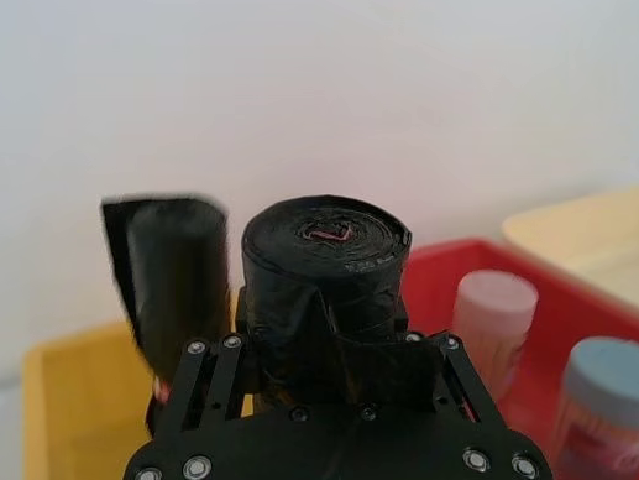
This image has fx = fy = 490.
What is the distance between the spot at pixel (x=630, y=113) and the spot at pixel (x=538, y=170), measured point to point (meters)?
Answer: 0.167 meters
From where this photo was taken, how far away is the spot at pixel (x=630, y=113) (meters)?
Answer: 0.618 meters
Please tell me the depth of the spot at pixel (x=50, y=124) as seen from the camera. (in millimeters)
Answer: 313 millimeters
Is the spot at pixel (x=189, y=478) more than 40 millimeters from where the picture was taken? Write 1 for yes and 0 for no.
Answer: 1
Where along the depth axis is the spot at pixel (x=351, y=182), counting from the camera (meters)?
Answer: 0.443 meters
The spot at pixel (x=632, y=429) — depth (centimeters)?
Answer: 24.2 centimeters
